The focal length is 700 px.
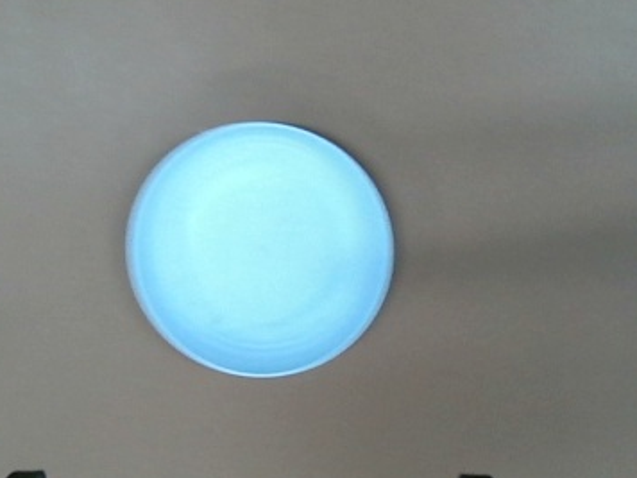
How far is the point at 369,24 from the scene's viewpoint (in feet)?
1.715

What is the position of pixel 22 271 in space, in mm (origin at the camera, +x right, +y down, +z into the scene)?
(-239, 26, 549)

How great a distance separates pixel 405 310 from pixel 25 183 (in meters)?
0.317

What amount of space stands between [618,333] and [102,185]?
1.415 feet

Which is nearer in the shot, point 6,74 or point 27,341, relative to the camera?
point 6,74

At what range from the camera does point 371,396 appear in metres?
0.575

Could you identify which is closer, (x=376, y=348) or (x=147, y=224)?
(x=147, y=224)

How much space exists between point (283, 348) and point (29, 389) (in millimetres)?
218

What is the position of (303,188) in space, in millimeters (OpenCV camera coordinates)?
(-12, -38, 536)

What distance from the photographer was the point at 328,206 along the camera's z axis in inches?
21.15

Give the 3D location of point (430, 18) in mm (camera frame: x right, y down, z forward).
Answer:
(83, -164, 523)

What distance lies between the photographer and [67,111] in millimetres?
528

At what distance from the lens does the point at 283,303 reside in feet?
1.804

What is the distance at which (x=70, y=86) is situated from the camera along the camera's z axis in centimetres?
52.5

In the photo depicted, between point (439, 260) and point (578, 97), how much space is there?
16.3 cm

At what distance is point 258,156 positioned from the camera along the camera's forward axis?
52.9 centimetres

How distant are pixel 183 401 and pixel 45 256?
0.163 meters

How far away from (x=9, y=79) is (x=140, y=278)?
0.595 ft

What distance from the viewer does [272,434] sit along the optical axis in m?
0.580

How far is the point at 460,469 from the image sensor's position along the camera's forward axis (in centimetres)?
58.8
